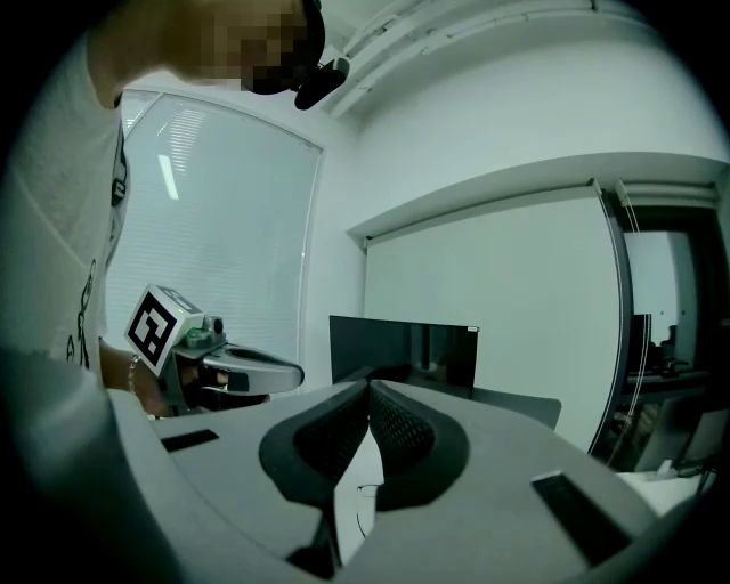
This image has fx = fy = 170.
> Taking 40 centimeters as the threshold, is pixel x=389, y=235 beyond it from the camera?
yes
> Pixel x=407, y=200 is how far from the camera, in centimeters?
about 80.5 centimeters
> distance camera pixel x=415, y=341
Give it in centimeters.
about 51.0 centimeters
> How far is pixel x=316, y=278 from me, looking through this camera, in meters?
about 1.012 meters
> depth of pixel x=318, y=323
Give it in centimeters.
about 100.4 centimeters
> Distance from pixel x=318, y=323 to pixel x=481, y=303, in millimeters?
about 858 millimeters
